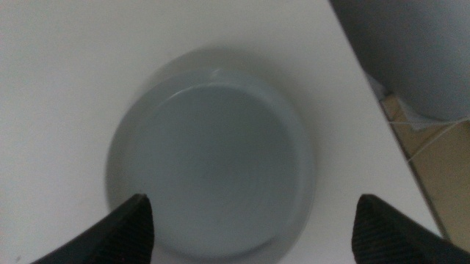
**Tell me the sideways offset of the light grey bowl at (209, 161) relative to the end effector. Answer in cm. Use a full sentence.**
The sideways correction needed to align the end effector with the light grey bowl at (209, 161) is 2.9 centimetres left.

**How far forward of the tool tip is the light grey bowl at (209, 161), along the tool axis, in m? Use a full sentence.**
For the fingertips to be even with the light grey bowl at (209, 161), the arm must advance 0.170 metres.

